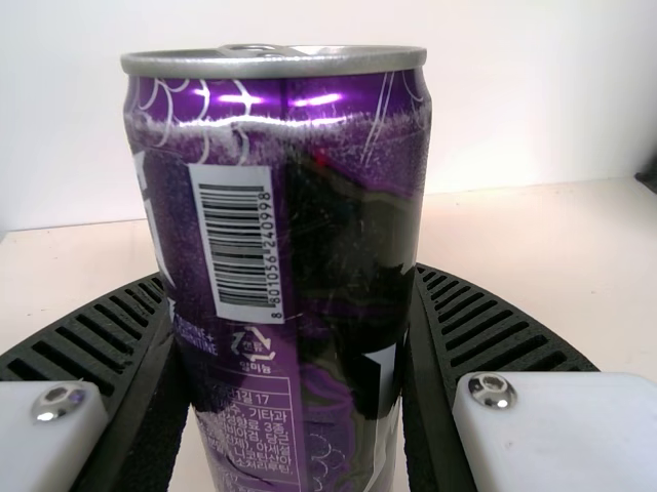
The range from the camera to the surface at (79,222) is 11 in.
Seen from the camera, the surface at (85,210) lies further off than the purple can at (299,267) by about 8 in.
From the viewpoint of this photo, the surface at (550,303) is 9 in away.
The real-world distance between the purple can at (299,267) and the surface at (79,222) is approximately 10 in.
The distance from the camera to the surface at (593,156) comes out to 12 in.
The distance between the lens and the surface at (518,71) is 10 in.
The picture puts the surface at (523,322) at a depth of 4 in.
